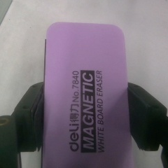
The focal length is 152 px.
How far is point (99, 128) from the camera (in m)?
0.074
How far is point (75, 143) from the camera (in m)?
0.072
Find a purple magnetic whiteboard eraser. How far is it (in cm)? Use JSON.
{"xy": [85, 94], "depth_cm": 7.7}
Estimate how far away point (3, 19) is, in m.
0.151
